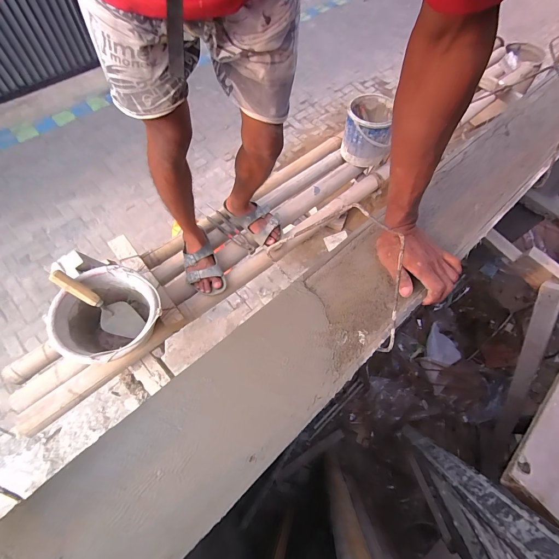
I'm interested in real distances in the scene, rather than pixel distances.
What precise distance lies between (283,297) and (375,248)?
17.0cm

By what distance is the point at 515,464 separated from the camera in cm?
63.5

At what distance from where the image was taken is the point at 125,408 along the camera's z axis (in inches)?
81.71

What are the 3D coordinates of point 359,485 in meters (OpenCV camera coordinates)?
(0.418, 1.082, 1.627)

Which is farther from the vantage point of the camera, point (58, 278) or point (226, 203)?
point (226, 203)

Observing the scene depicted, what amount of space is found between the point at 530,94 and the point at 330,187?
62.9 cm

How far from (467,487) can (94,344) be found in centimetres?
97.2

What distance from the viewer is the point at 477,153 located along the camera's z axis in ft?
2.012

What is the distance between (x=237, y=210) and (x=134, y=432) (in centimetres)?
78.4

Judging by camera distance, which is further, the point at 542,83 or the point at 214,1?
the point at 542,83

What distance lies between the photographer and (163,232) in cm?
277.0

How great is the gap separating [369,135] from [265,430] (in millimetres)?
1030

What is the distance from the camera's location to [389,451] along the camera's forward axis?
5.587 feet

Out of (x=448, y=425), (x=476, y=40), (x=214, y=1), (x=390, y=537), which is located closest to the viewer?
(x=476, y=40)

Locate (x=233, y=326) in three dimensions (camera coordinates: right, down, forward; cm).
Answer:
(-37.1, 38.0, 251.2)

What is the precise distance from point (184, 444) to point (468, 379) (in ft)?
6.656

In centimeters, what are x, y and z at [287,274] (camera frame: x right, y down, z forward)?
(7.1, -3.9, 260.7)

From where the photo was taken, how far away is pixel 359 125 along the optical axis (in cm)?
105.7

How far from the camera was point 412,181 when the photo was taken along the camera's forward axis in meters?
0.414

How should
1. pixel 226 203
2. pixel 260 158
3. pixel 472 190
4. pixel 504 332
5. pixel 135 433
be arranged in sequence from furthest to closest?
pixel 504 332 → pixel 226 203 → pixel 260 158 → pixel 472 190 → pixel 135 433

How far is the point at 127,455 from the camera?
346mm

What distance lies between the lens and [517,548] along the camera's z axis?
0.456 metres
